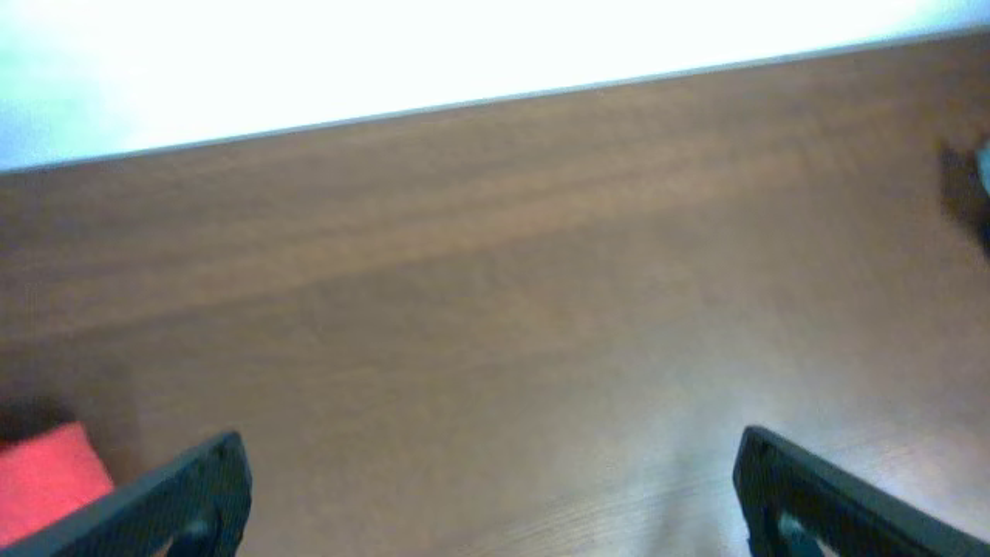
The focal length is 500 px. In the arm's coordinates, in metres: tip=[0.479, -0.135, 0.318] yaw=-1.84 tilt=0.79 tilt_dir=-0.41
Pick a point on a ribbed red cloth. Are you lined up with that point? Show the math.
Ribbed red cloth: pixel (53, 472)
Going straight down, the gripper lands at: (438, 449)
Offset right in the picture ≈ -0.250 m
Offset up in the picture ≈ -0.017 m
Picture right, in the arm's axes = (cos(yaw), sin(yaw)) = (cos(-1.84), sin(-1.84)) = (-0.266, -0.964)
Picture up, in the arm's axes = (-sin(yaw), cos(yaw)) = (0.964, -0.266)
Move = offset right × picture right + offset up × picture up = -0.250 × (-0.266, -0.964) + (-0.017) × (0.964, -0.266) = (0.050, 0.246) m
New position = tip + move = (0.479, -0.135) + (0.050, 0.246) = (0.529, 0.111) m
Length of the move = √(0.050² + 0.246²) = 0.251 m
Lined up (within 0.02 m)? 0.251 ≥ 0.02, so no
